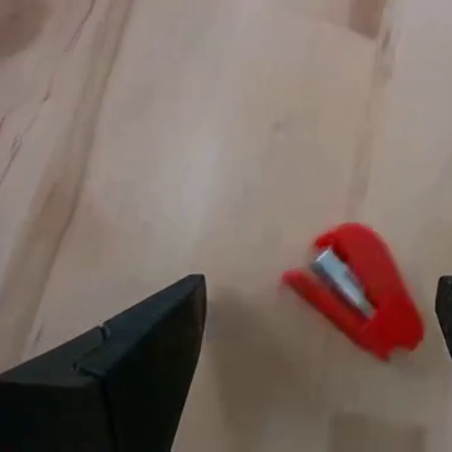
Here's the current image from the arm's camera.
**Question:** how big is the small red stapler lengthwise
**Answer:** Roughly 4.2 centimeters.

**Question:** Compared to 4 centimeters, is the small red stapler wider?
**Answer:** No.

